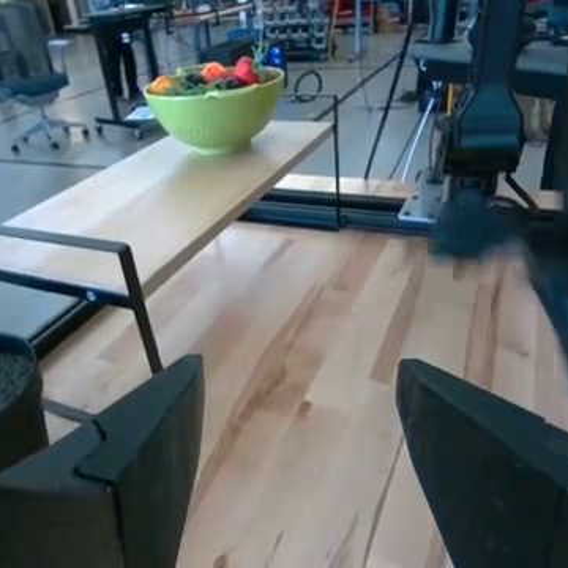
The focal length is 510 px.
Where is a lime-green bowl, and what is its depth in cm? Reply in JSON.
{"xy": [216, 119], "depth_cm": 50.3}
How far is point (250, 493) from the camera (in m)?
0.364
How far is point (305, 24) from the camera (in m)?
4.348
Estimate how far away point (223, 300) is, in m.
0.580
